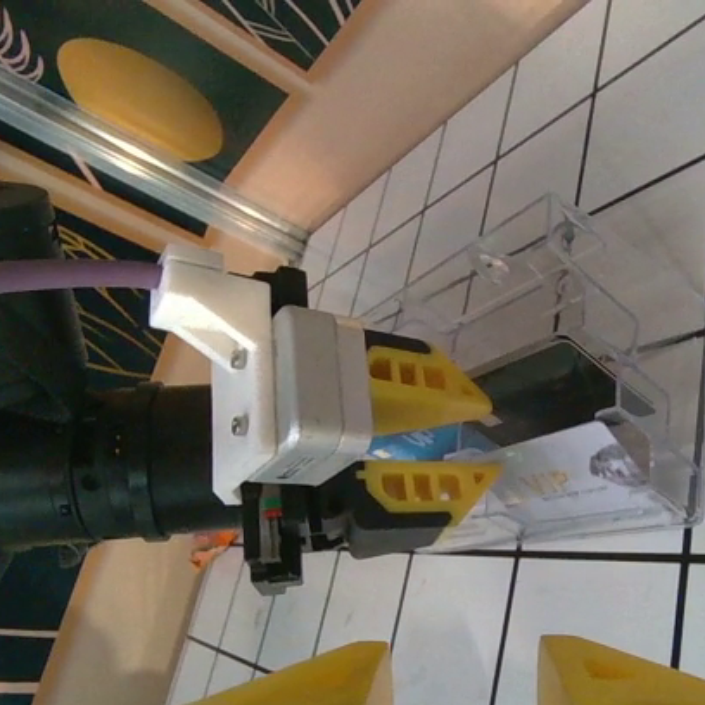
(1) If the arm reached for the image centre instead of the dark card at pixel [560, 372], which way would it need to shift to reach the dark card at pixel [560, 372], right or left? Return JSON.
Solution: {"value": "right"}
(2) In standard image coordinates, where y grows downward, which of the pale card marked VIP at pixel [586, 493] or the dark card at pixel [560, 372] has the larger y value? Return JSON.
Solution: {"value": "the pale card marked VIP"}
